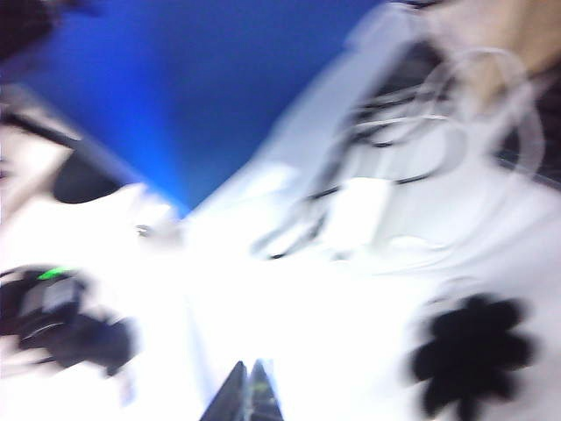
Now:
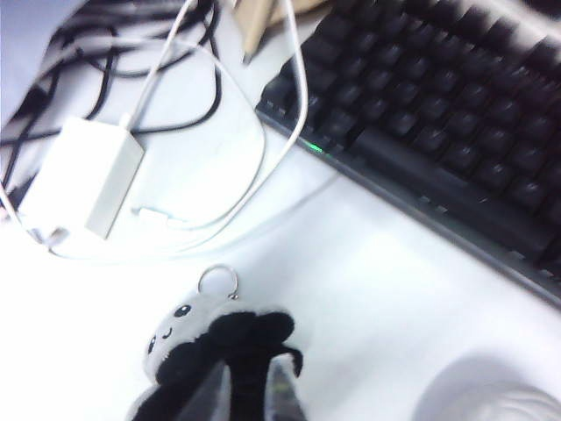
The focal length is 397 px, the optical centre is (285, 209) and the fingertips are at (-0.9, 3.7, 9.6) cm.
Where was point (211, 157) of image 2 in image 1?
[454, 196]
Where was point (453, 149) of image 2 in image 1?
out of view
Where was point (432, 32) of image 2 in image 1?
out of view
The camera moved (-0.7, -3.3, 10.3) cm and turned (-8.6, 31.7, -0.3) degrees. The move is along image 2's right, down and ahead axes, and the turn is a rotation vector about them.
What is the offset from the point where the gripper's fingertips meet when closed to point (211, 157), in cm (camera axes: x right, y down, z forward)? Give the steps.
Match in image 1: (454, 196)
Lens distortion: small
Corrected for the turn = (454, 196) rotated by (8.6, -31.7, 0.3) degrees = (225, 137)
Disparity in y = 137 − 157 = -20 px
Pixels from centre = 137 − 209 = -72 px
Depth = (focal length × move down − pixels from centre × move ahead) / disparity = (397 × (-3.3) − (-72) × 10.3) / (-20) = (-1310.1 − (-741.6)) / (-20) = -568.5 / (-20) = 28.4 cm
Right of the camera = (x − centre x) × depth / focal length = (211 − 285) × 28.4 / 397 = -5.3 cm
Down from the camera = (y − centre y) × depth / focal length = (157 − 209) × 28.4 / 397 = -3.7 cm
From the fingertips = (right, down, depth) − fingertips = (-5.3, -3.7, 28.4) − (-0.9, 3.7, 9.6) = (-4.4, -7.4, 18.8) cm
Is that point where the fingertips would close? no
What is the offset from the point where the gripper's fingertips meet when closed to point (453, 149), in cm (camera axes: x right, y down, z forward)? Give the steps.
Match in image 1: out of view, so can't triangulate
Depth ≈ 22.5 cm
Right of the camera = (x − centre x) × depth / focal length = (453 − 285) × 22.5 / 397 = 9.5 cm
Down from the camera = (y − centre y) × depth / focal length = (149 − 209) × 22.5 / 397 = -3.4 cm
From the fingertips = (right, down, depth) − fingertips = (9.5, -3.4, 22.5) − (-0.9, 3.7, 9.6) = (10.4, -7.1, 12.9) cm
Is that point where the fingertips would close? no
